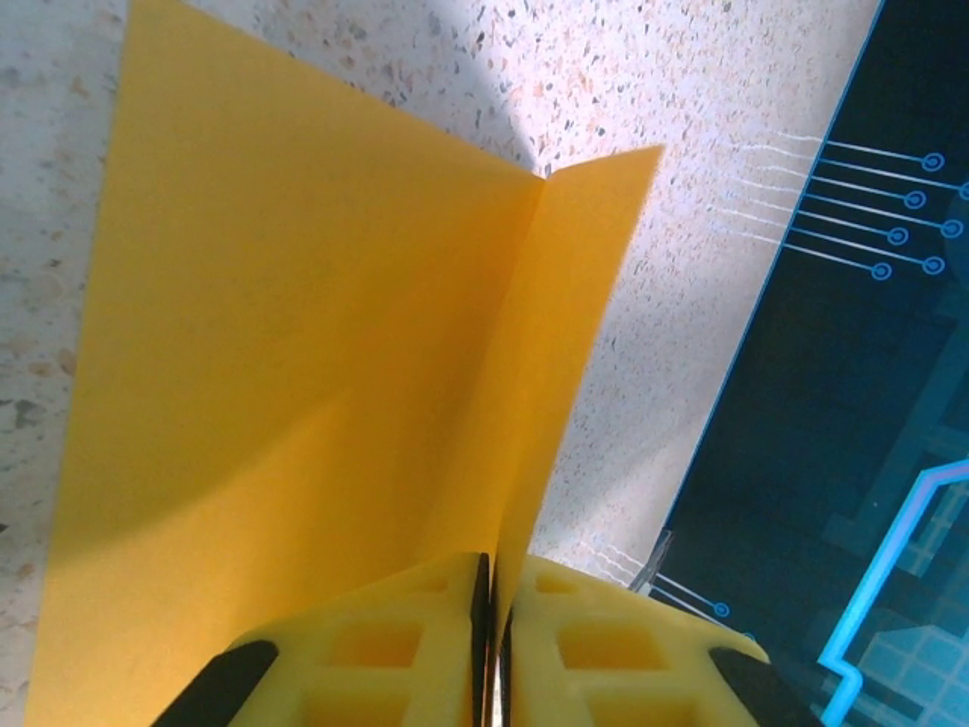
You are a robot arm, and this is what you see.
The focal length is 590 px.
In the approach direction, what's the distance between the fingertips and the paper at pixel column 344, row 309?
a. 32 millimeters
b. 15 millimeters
a
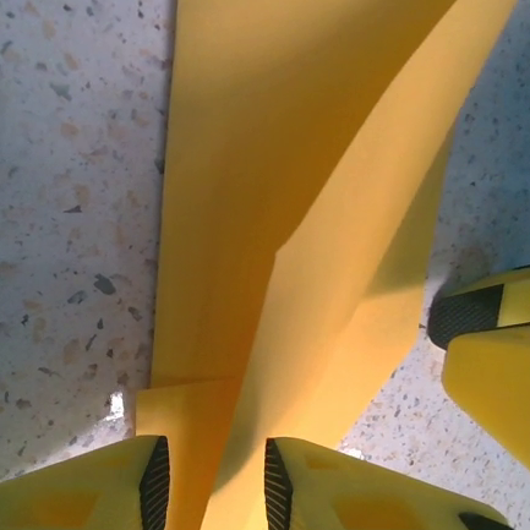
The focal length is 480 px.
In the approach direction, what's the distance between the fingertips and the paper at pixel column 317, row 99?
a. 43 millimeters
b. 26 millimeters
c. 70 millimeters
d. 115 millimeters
a
